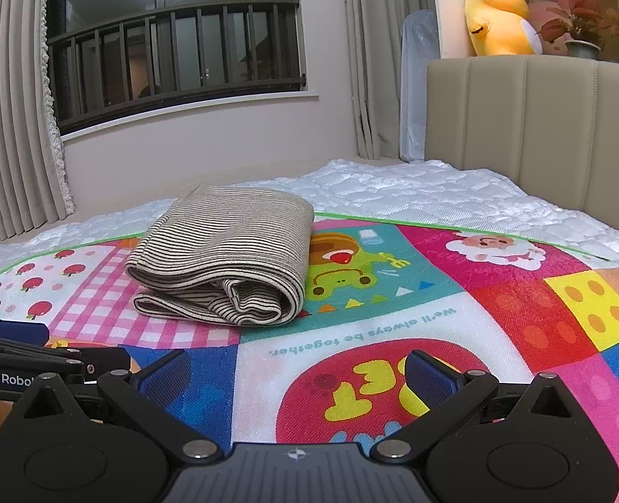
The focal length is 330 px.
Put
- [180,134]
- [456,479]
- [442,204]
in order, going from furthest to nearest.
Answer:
[180,134] → [442,204] → [456,479]

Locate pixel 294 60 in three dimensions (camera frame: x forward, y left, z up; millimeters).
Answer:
(1455, 63, 962)

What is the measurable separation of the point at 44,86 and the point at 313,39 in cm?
127.1

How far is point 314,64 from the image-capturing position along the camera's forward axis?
4.729 ft

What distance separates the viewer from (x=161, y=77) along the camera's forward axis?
4.240 ft

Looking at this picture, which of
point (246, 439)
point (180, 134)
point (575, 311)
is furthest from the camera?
point (180, 134)

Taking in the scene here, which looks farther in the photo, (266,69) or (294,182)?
(266,69)

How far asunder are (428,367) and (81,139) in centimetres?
161.0

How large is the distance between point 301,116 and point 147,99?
2.438 ft

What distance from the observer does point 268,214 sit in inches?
12.30

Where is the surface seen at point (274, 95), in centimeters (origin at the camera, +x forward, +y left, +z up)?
(142.6, 15.9, 73.5)

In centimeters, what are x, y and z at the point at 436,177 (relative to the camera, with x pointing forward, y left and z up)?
(67.9, -28.0, 16.7)

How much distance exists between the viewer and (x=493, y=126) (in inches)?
25.72

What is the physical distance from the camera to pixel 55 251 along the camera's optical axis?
35.8 centimetres

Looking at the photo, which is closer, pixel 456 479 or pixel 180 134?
pixel 456 479

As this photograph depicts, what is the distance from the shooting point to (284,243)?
0.892 feet

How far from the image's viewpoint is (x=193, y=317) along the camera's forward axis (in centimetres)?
25.4

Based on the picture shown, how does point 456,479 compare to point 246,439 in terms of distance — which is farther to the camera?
point 246,439

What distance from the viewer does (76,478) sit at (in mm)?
35

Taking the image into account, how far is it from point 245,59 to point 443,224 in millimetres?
1433

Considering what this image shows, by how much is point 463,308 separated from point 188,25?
1683 mm

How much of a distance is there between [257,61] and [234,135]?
0.414 metres

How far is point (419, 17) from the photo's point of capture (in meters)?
1.221
